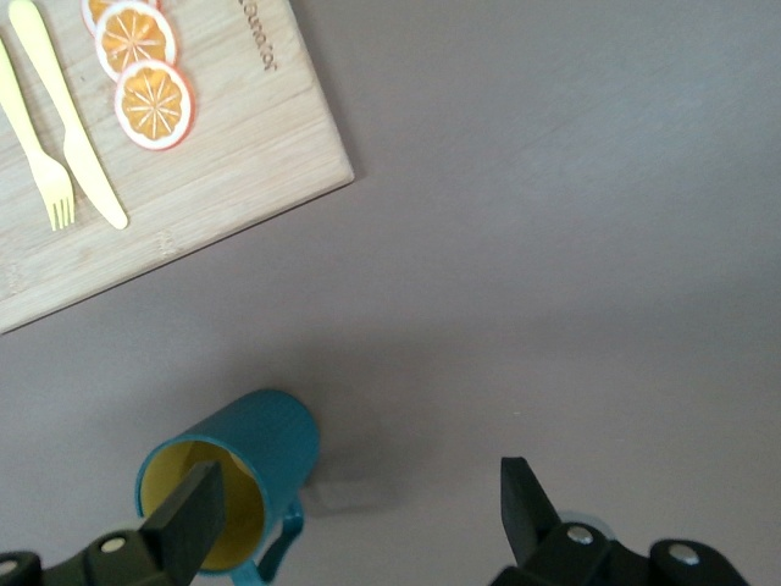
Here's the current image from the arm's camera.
To steer the gripper toward the handle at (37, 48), which vertical direction in the image is correct?
Answer:
Up
The handle doesn't move. Which direction in the frame, up or down, does the cup have to travel to reach it?
Answer:
Up
which way should the handle move sideways to be horizontally centered in the image? one word please.
Answer:
Right
Determine if the cup sits right or left of the handle in the picture.
Answer:
Right
